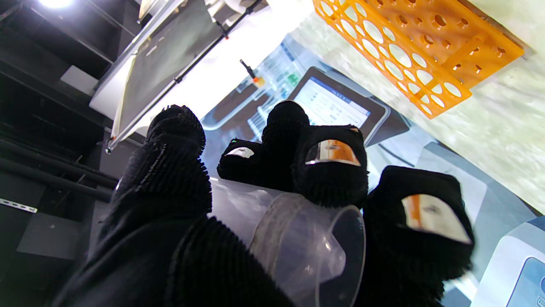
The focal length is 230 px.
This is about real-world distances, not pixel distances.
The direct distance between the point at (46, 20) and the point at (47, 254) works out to 3339 millimetres.
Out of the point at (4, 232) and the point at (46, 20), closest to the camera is the point at (4, 232).
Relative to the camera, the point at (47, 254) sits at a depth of 1788 millimetres.
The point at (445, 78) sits 197 millimetres from the camera.
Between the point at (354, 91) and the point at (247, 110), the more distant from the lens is the point at (247, 110).
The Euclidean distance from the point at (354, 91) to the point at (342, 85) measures 61 millimetres.
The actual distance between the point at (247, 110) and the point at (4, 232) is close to 2104 millimetres.
